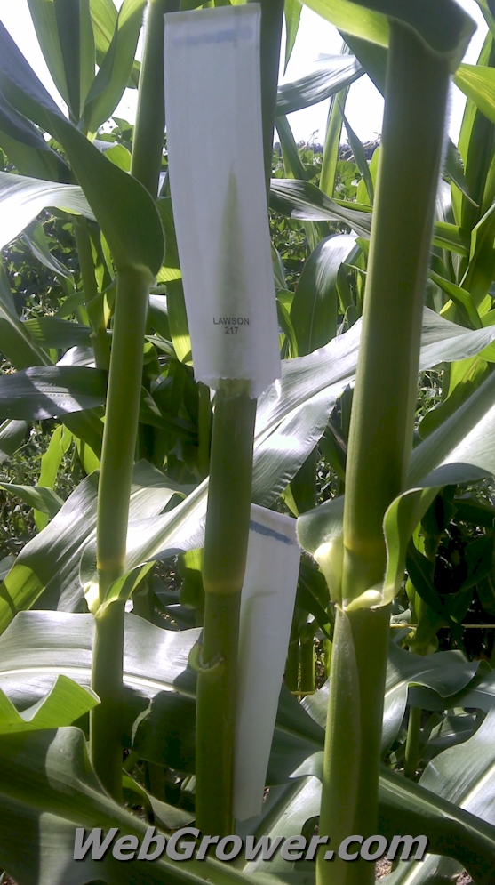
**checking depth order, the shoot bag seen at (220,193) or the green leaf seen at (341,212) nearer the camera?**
The shoot bag

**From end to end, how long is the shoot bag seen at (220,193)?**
~7.0 inches

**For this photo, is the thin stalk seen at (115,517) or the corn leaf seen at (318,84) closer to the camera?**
The thin stalk

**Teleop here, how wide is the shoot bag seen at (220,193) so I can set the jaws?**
~1.6 inches

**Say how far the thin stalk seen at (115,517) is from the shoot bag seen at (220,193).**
~7.8 inches

